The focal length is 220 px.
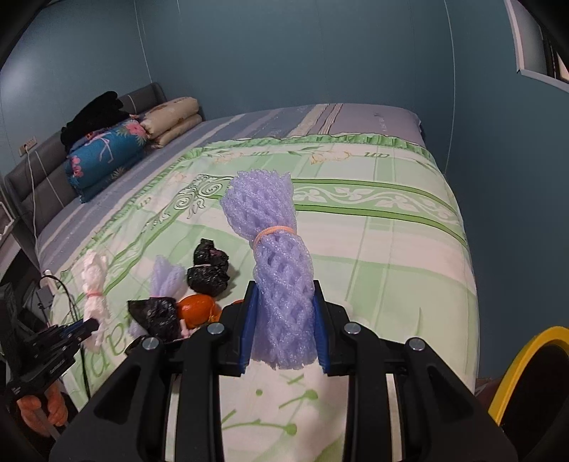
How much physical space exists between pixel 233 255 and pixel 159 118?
1.567m

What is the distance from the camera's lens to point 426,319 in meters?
0.193

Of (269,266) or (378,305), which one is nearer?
(269,266)

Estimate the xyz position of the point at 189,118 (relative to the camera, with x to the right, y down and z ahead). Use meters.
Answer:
(-0.834, -0.990, 1.602)

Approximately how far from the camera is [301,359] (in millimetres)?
94

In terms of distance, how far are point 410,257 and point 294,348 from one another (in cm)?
23.7

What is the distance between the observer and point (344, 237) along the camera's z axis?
0.323 metres

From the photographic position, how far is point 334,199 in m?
0.395

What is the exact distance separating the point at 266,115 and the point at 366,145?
3.328 feet

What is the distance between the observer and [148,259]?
39.6cm

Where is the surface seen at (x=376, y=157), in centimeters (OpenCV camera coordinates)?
(22.3, -17.7, 47.4)

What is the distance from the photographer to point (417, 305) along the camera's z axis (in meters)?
0.209

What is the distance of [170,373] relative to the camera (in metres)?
0.059

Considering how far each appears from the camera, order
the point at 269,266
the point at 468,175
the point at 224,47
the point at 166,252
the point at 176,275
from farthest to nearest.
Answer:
the point at 224,47, the point at 468,175, the point at 166,252, the point at 176,275, the point at 269,266

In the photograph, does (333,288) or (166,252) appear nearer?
(333,288)

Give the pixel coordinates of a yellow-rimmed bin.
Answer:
(526, 373)

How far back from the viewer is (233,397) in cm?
18.3

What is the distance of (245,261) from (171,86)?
7.419 feet
